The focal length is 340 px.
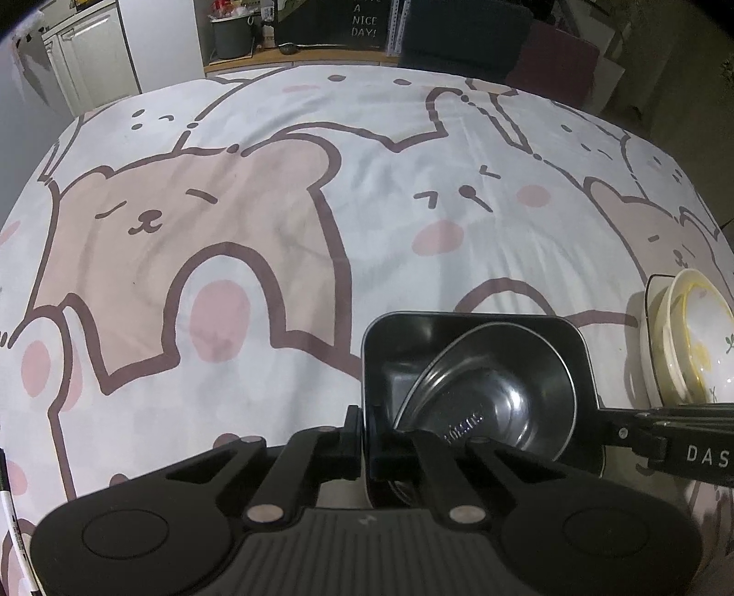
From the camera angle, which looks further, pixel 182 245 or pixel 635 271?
pixel 635 271

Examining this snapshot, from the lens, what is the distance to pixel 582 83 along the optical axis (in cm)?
136.0

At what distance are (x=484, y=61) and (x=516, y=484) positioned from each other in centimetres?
125.2

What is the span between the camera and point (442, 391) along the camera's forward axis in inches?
6.99

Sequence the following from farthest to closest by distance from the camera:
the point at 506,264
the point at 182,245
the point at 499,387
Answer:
the point at 506,264, the point at 182,245, the point at 499,387

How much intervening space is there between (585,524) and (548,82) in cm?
226.2

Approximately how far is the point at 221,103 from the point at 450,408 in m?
0.43

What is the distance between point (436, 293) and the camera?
24.2 centimetres

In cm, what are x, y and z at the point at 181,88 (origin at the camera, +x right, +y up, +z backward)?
(-27.1, 36.3, -35.0)

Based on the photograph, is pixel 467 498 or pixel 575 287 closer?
pixel 467 498

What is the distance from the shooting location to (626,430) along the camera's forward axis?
0.441ft

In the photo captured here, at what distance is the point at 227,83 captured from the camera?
35.5 centimetres

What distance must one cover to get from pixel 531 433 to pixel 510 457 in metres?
0.11

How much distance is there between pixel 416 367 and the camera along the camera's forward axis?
180 millimetres

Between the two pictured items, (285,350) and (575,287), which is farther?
(575,287)

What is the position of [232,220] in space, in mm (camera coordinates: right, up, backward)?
(-108, 93, -252)

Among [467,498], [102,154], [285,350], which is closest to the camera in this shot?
[467,498]

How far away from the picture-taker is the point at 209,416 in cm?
19.2

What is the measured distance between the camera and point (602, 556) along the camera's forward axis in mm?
40

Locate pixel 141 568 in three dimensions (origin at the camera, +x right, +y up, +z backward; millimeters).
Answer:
(-38, -39, -38)

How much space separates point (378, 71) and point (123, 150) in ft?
1.18

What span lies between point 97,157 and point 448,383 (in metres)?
0.46

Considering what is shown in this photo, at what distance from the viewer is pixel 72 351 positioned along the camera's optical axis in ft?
0.64
